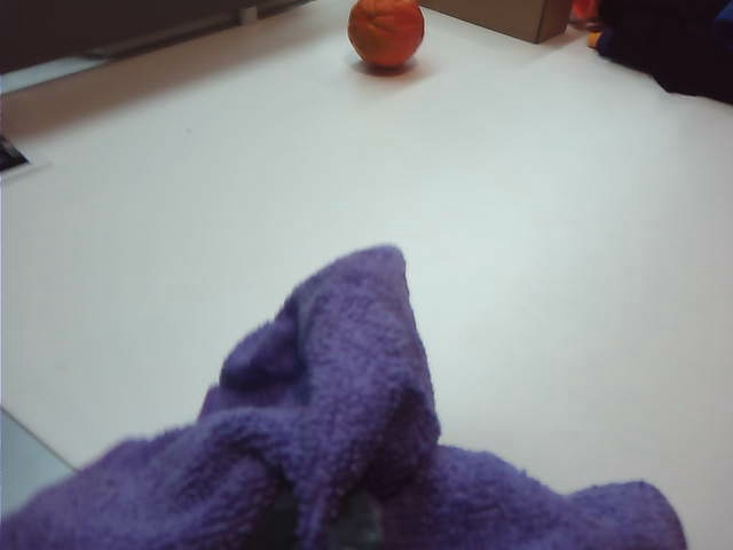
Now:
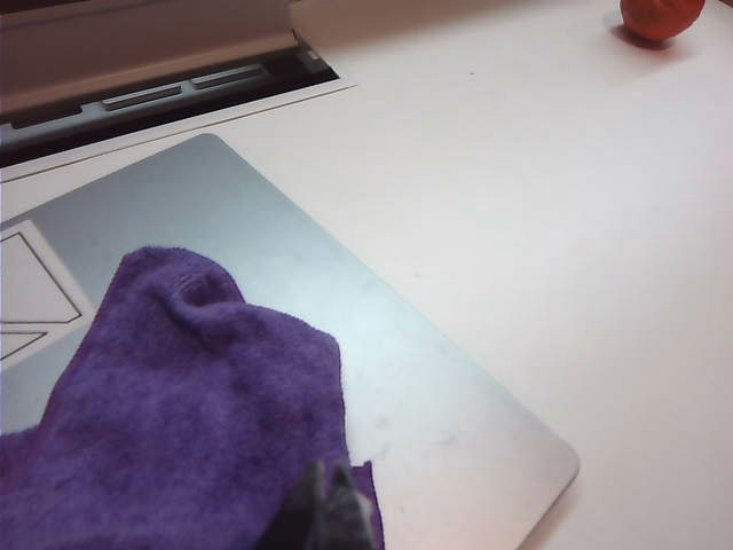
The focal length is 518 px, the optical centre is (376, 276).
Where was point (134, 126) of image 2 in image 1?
out of view
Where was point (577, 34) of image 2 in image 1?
[315, 76]
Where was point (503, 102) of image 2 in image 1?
[218, 152]
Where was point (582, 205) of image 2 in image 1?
[286, 240]
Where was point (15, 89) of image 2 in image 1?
out of view
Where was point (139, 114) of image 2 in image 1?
out of view
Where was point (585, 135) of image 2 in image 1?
[305, 168]
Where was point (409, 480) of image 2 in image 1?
out of view
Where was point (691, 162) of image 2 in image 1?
[416, 172]
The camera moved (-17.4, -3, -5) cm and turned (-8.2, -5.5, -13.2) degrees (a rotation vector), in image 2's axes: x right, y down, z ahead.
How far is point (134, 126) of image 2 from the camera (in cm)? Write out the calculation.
Same point in image 1: out of view, so can't triangulate
Depth by eye ≈ 41.2 cm
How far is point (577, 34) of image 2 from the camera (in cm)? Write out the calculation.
Same point in image 1: (315, 76)
Lens distortion: small
Without the rotation = (315, 76) rotated by (8.2, 5.5, 13.2) degrees = (421, -17)
Disparity in x = 421 − 577 = -156 px
Pixels from centre = 421 − 376 = 45 px
Depth = (focal length × move right − pixels from centre × move ahead) ÷ disparity = (518 × (-17.4) − 45 × (-5)) ÷ (-156) = (-9013.2 − (-225)) ÷ (-156) = -8788.2 ÷ (-156) = 56.3 cm
